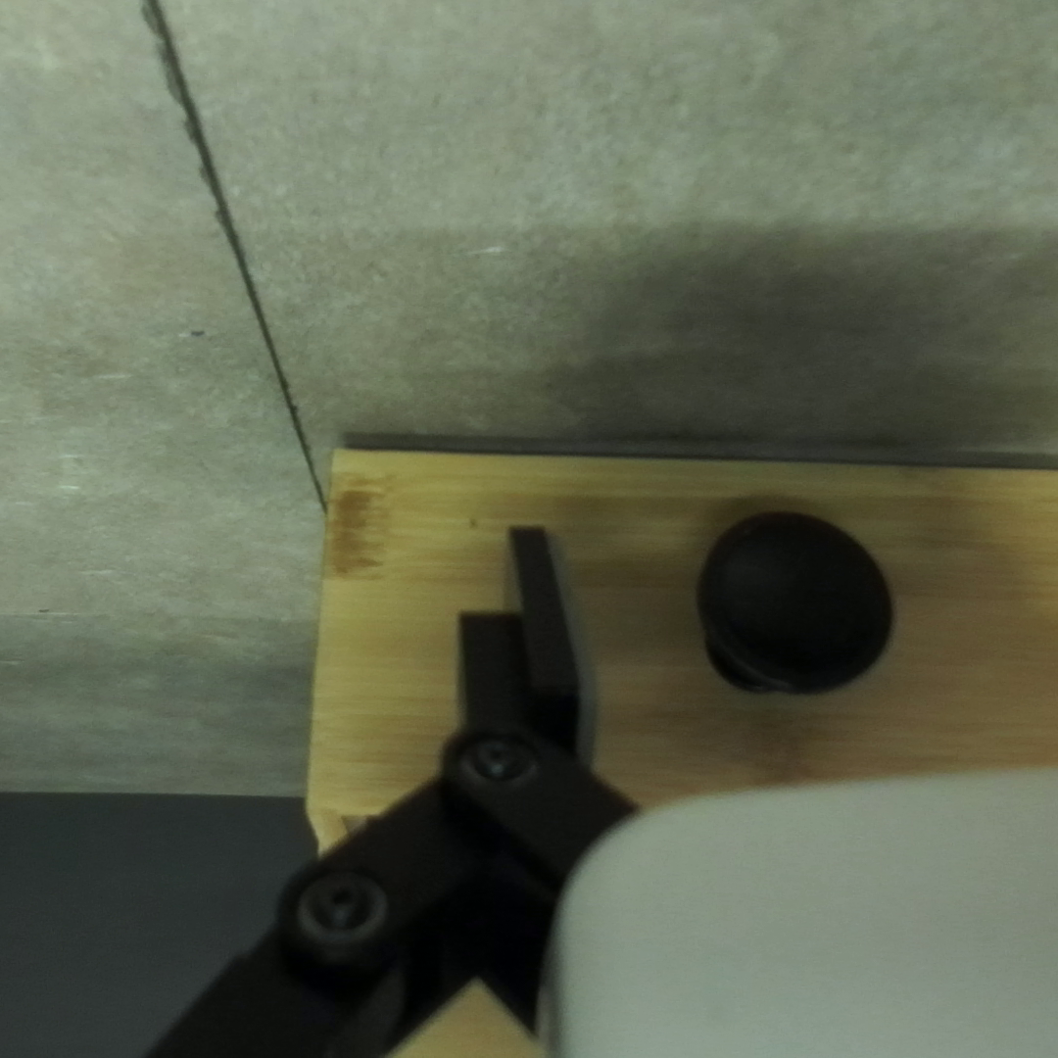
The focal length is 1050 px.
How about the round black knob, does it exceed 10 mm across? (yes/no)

yes

